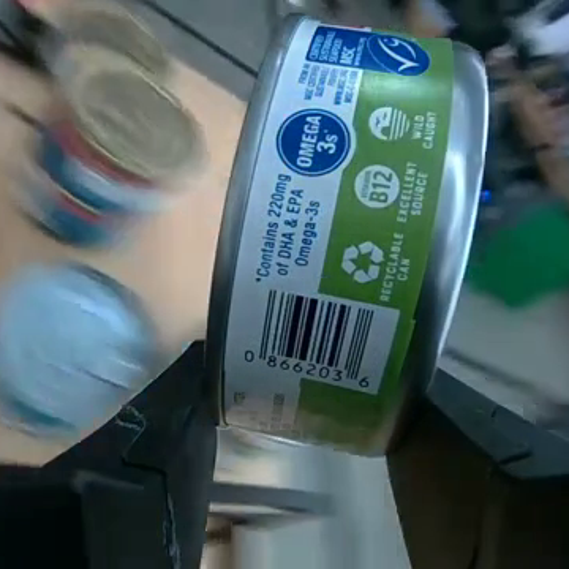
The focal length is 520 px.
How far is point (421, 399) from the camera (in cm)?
7.9
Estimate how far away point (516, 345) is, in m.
3.281
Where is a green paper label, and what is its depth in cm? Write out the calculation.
Position in the image: (345, 237)
Edges: (224, 216), (428, 251)
Apparent size = sqrt((428 - 224)**2 + (251 - 216)**2) = 207 px
Actual size ~ 3.0 cm
Depth = focal length * actual size / apparent size = 520 * 3.0 / 207 = 7.5 cm
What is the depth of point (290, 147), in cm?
7.6
